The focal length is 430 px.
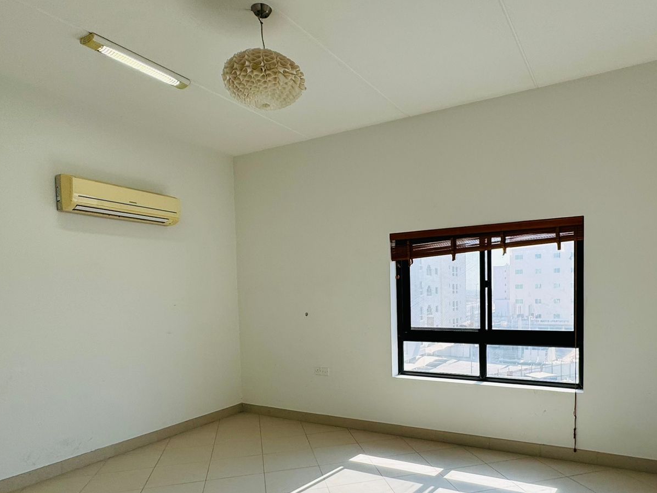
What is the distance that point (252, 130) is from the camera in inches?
187

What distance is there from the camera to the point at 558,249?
3400mm

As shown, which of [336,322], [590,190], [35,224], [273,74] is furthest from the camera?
[336,322]

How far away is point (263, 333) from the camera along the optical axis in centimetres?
520

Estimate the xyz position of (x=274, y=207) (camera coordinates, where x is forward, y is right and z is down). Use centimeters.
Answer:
(522, -57, -39)

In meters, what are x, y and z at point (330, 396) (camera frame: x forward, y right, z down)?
(4.56, 0.05, 1.69)

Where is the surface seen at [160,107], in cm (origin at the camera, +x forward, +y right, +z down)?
(428, -142, -116)

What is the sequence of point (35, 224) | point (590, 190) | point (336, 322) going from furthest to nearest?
point (336, 322) > point (35, 224) > point (590, 190)

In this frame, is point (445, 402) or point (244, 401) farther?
point (244, 401)

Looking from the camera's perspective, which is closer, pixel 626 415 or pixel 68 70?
pixel 626 415

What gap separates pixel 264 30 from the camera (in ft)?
10.0

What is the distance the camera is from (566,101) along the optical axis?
11.2ft

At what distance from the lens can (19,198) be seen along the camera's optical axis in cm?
380

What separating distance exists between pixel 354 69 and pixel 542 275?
2252 mm

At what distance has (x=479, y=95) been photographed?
3.76 metres

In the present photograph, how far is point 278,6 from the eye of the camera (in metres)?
2.81

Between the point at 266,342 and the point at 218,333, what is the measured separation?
56 centimetres

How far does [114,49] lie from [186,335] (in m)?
2.76

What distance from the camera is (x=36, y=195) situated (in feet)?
12.8

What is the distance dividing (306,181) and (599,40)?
118 inches

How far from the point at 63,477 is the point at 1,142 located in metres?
2.68

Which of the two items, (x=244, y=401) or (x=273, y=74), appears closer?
(x=273, y=74)

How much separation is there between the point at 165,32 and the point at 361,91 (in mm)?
1469
